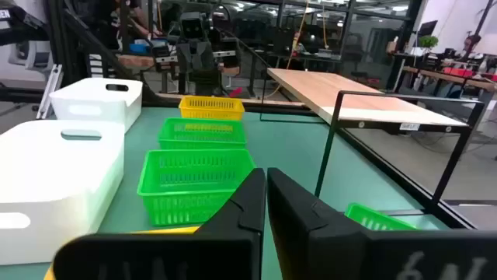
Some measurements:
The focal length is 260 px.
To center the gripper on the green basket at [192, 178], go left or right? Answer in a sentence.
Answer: The lateral correction needed for the green basket at [192, 178] is to the left.
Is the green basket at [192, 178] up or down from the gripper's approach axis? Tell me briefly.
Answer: The gripper should go down.
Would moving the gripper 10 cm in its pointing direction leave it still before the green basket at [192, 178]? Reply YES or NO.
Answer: YES
